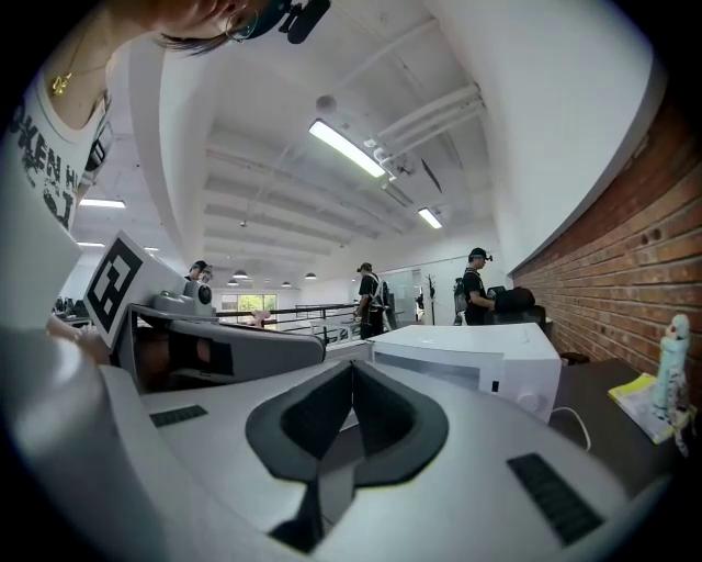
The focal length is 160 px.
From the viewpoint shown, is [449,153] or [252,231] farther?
[252,231]

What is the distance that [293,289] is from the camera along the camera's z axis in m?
5.521

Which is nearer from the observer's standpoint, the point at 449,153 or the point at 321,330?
the point at 449,153

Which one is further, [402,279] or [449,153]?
[402,279]

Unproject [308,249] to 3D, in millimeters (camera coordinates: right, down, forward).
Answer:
(-1585, -1064, 5634)

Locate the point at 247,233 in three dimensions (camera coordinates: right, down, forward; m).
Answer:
(-3.303, -1.449, 4.496)

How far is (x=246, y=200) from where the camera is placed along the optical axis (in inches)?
125.07

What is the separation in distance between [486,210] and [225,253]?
812.5 centimetres

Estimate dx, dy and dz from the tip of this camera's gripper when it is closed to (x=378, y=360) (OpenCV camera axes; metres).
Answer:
(0.083, 0.191, 0.359)

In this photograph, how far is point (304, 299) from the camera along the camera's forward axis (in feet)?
17.818

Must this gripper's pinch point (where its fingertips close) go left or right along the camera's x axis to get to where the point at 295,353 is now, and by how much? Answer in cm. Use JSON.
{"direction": "left", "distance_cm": 3.0}

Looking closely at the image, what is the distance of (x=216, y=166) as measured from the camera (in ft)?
6.759

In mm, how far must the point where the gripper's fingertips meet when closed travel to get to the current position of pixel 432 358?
307

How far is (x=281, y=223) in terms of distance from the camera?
170.30 inches

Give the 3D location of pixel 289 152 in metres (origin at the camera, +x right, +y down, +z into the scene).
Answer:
(-1.017, -2.011, 2.108)

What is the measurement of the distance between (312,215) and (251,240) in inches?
89.43

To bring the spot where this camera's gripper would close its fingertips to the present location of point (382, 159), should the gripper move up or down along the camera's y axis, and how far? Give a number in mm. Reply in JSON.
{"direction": "up", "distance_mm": 1548}

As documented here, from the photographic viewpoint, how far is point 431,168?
234.2cm

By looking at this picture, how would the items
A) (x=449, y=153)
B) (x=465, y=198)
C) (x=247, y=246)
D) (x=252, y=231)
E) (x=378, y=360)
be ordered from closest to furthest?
1. (x=378, y=360)
2. (x=449, y=153)
3. (x=465, y=198)
4. (x=252, y=231)
5. (x=247, y=246)

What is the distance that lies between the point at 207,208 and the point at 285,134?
9.672 ft

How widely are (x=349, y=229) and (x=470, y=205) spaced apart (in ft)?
11.013

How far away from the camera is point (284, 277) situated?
561.1 centimetres

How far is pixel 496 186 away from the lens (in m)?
1.995

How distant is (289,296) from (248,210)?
3012 mm

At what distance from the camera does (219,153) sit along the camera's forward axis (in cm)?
170.5

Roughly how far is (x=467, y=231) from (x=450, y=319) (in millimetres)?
2547

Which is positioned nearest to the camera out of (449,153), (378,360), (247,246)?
(378,360)
